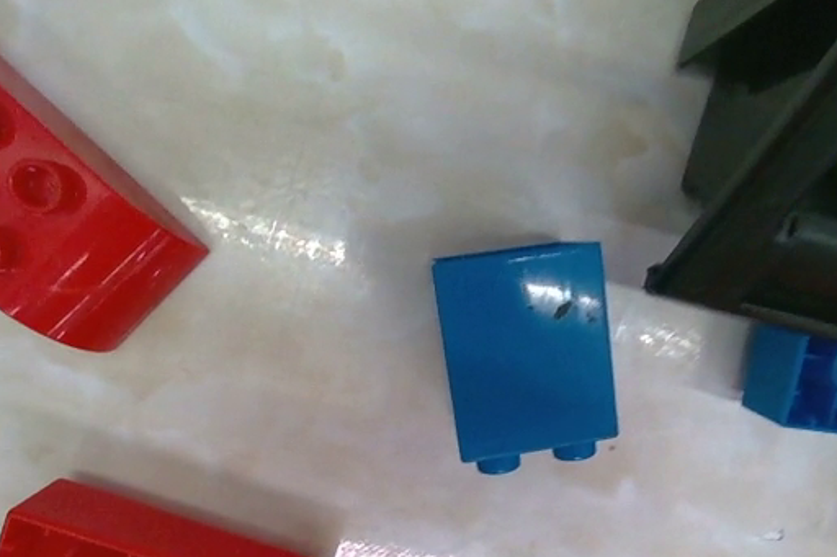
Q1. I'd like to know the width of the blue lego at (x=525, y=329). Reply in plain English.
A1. About 1.2 inches, judging by the image.

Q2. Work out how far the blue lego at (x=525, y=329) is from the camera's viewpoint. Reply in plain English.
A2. Somewhere near 4.7 inches.

